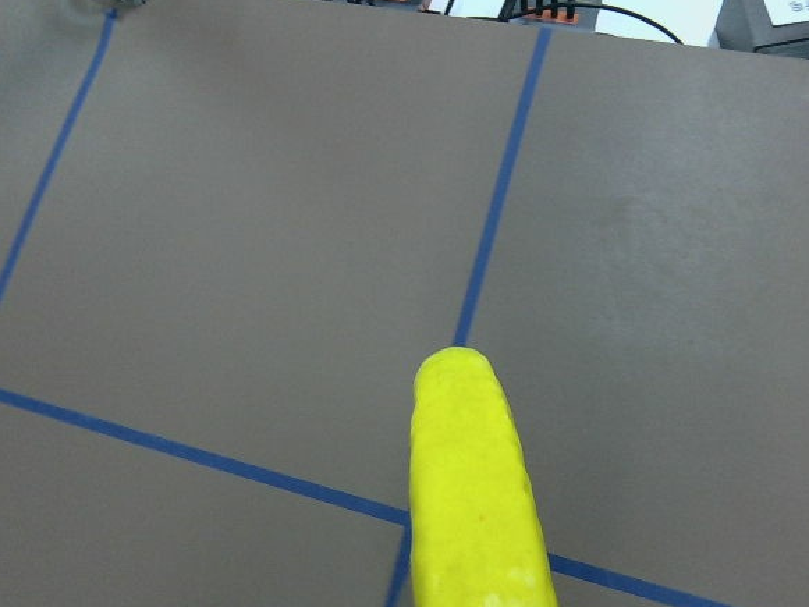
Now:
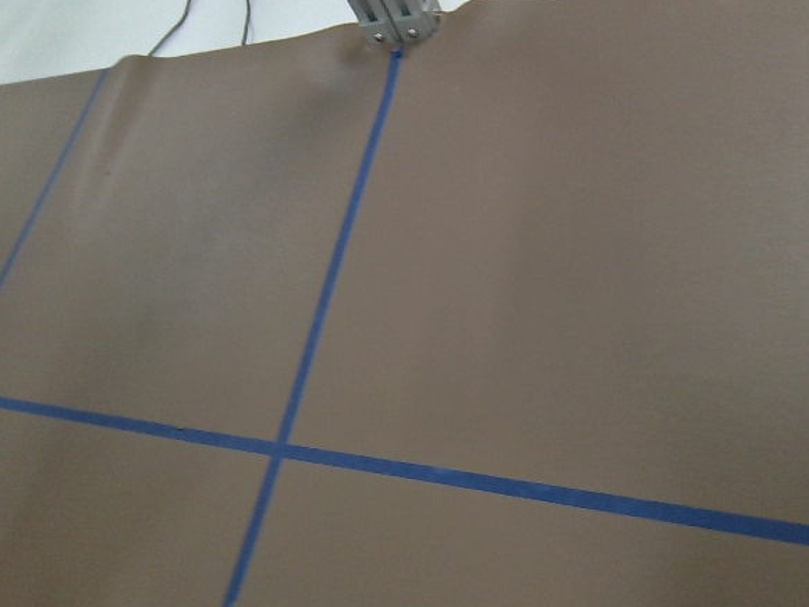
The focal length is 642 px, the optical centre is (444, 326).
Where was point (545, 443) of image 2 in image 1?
[160, 399]
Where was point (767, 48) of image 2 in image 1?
[399, 89]
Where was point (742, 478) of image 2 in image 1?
[287, 440]
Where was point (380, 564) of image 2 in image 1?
[21, 482]
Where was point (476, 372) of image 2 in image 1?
[122, 334]
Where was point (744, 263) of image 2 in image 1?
[332, 275]
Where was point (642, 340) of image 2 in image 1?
[247, 325]
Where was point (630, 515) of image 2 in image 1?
[207, 460]
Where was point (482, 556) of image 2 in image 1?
[98, 481]
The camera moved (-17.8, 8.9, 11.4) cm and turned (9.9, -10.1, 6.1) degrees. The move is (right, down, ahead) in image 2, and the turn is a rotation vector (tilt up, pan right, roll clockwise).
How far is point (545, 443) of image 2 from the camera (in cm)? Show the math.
In image 1: (160, 399)
Lens distortion: small
With the camera's turn undone = (160, 399) rotated by (-9.9, 10.1, -6.1) degrees = (294, 531)
Disparity in x = 294 - 545 = -251 px
Pixels from centre = 294 - 444 = -150 px
Depth = (focal length · move right - pixels from centre · move ahead) / disparity = (642 · (-17.8) - (-150) · 11.4) / (-251) = (-11427.6 - (-1710)) / (-251) = -9717.6 / (-251) = 38.7 cm
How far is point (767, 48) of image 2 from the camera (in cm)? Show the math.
In image 1: (399, 89)
Lens distortion: small
With the camera's turn undone = (399, 89) rotated by (-9.9, 10.1, -6.1) degrees = (494, 208)
Disparity in x = 494 - 767 = -273 px
Pixels from centre = 494 - 444 = 50 px
Depth = (focal length · move right - pixels from centre · move ahead) / disparity = (642 · (-17.8) - 50 · 11.4) / (-273) = (-11427.6 - 570) / (-273) = -11997.6 / (-273) = 43.9 cm
